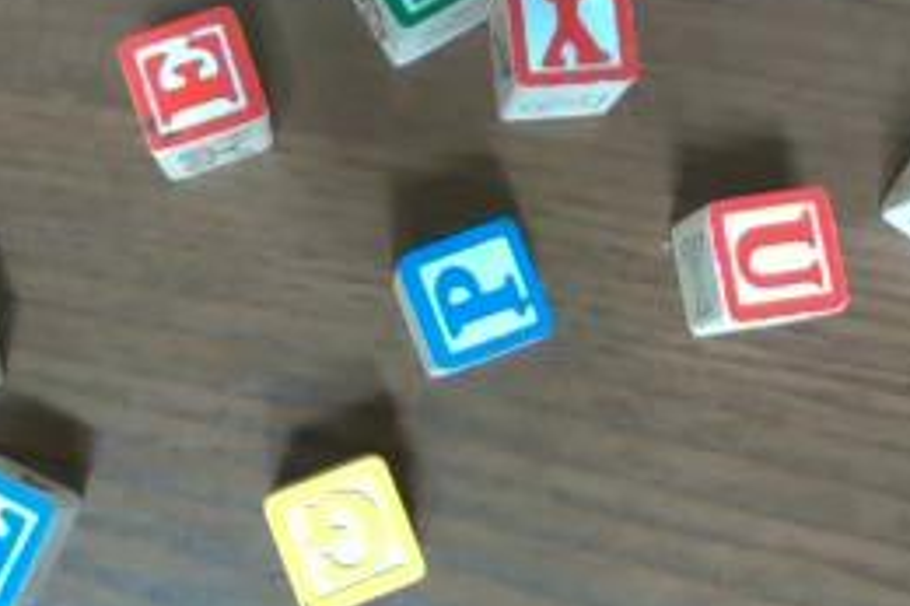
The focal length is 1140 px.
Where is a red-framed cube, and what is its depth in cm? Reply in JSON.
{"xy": [190, 68], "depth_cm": 27.5}
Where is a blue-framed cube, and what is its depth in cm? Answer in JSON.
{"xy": [470, 285], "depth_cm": 26.9}
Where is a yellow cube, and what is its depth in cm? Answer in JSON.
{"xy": [337, 520], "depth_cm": 26.3}
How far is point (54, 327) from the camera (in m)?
0.30
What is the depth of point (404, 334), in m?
0.30
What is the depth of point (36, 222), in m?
0.30
